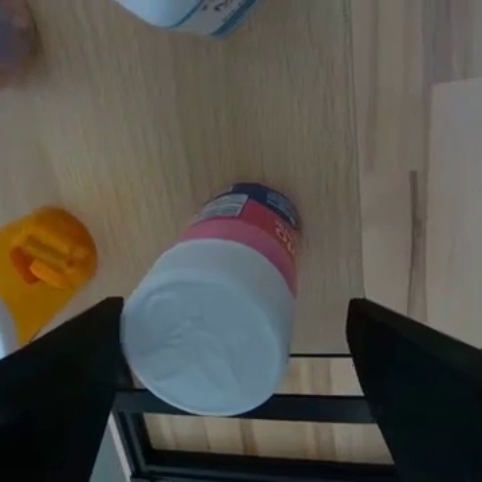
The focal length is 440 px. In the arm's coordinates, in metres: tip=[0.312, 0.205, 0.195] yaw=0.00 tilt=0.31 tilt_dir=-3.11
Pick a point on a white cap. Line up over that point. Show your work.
White cap: at (210, 334)
Spot straight below the gripper: (246, 320)
Error right in the picture ≈ -0.004 m
Error up in the picture ≈ 0.006 m (measured parallel to the ground, though from here the point appears below the landing spot)
Picture right, in the arm's axes = (cos(yaw), sin(yaw)) = (cos(0.00), sin(0.00)) = (1.000, 0.000)
Picture up, in the arm's axes = (-sin(yaw), cos(yaw)) = (0.000, 1.000)
Move = error right × picture right + error up × picture up = -0.004 × (1.000, 0.000) + 0.006 × (0.000, 1.000) = (-0.004, 0.006) m
New position = tip + move = (0.312, 0.205) + (-0.004, 0.006) = (0.308, 0.211) m
Length of the move = √((-0.004)² + 0.006²) = 0.007 m
Lined up before moving (within 0.02 m)? 0.007 < 0.02, so yes
